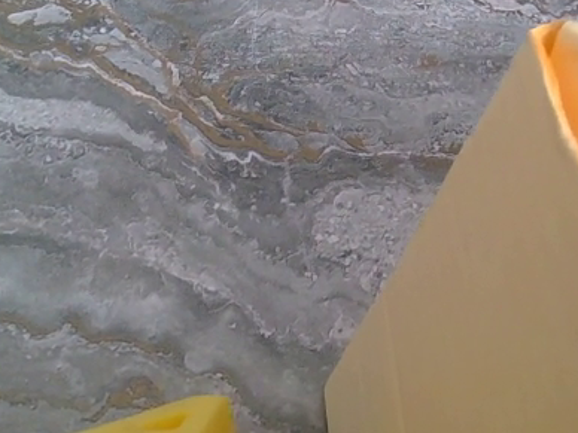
How far is the spot at (x=425, y=262) beyond the paper box seen at (x=559, y=340) as seen from the camera? 32 mm farther.
Is the spot at (x=170, y=360) further back in the scene than the table seen at (x=158, y=149)? no
The spot at (x=335, y=430) or the spot at (x=401, y=209), which one's closer? Should be the spot at (x=335, y=430).
Estimate, in the real 3D scene, the distance from the table seen at (x=158, y=149) to the spot at (x=99, y=220). Somewhere around 26 mm.
I need the actual distance from the spot at (x=425, y=262) to the paper box seen at (x=559, y=340), not the on-screen one. Roughly 32 mm.
What is the true 3D distance from the spot at (x=395, y=298) to the spot at (x=401, y=209)? About 75 mm, straight-line.
Farther one, the spot at (x=349, y=106) or the spot at (x=395, y=298)? The spot at (x=349, y=106).
Determine whether the spot at (x=99, y=220) is positioned at a distance of less than 77 mm from the camera. no
